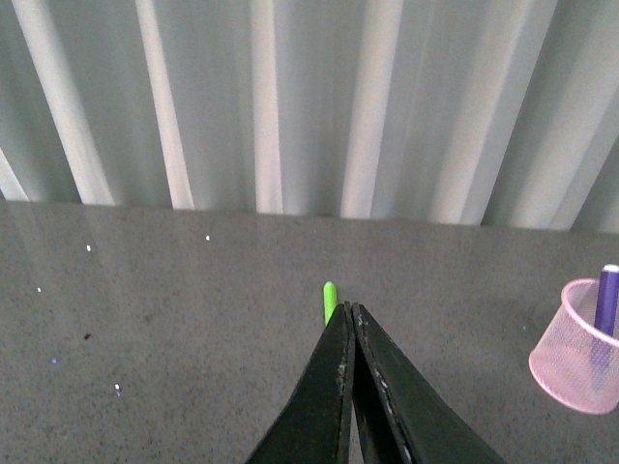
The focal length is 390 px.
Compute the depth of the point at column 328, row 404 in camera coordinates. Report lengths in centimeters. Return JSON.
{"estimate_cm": 6.4}
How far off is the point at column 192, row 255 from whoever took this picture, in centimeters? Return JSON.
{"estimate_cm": 55.5}
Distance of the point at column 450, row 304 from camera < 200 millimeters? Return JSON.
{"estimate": false}
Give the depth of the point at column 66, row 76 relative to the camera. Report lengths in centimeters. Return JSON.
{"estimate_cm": 54.0}
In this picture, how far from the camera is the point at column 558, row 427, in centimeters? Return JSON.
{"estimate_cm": 35.8}
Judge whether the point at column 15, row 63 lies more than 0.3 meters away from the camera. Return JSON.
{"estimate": true}
